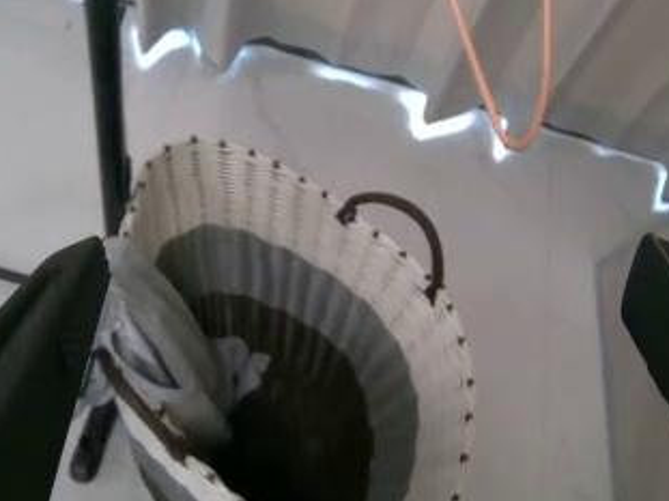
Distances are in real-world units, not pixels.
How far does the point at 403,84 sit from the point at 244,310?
27.40 inches

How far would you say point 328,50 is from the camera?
1.457m

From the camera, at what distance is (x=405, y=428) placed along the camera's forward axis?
2.783ft

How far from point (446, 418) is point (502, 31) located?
82.9cm

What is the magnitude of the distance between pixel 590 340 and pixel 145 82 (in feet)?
3.247

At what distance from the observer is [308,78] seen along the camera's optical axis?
58.00 inches

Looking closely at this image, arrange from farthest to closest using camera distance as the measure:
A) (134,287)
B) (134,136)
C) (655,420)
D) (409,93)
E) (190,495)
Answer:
1. (409,93)
2. (134,136)
3. (655,420)
4. (190,495)
5. (134,287)

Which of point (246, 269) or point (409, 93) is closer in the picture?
point (246, 269)

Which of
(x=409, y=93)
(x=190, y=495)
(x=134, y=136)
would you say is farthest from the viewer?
(x=409, y=93)

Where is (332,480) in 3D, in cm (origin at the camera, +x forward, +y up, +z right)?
(99.9, -33.3, -0.5)

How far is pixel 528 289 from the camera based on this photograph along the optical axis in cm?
134.4

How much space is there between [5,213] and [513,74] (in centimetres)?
98.1

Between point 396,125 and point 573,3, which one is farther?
point 396,125

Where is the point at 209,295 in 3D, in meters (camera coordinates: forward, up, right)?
(1.018, -0.067, -0.185)

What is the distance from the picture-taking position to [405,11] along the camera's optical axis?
135.0 cm

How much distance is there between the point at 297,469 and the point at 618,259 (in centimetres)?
76.6

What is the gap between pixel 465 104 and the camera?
57.74 inches

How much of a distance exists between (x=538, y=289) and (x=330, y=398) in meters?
0.530

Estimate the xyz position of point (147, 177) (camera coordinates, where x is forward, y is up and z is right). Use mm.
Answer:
(765, 80, -207)

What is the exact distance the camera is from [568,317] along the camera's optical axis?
52.42 inches

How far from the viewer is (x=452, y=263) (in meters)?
1.337

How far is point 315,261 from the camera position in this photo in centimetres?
87.9

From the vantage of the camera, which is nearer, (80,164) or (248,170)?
(248,170)
